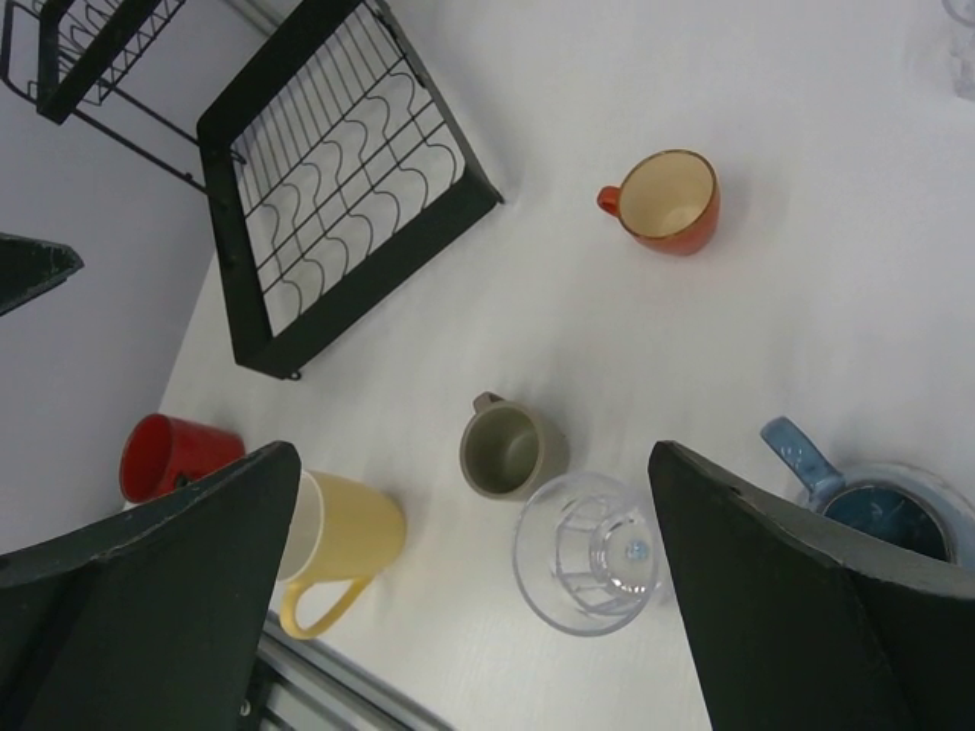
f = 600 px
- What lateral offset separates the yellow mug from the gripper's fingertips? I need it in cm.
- left by 9.5 cm
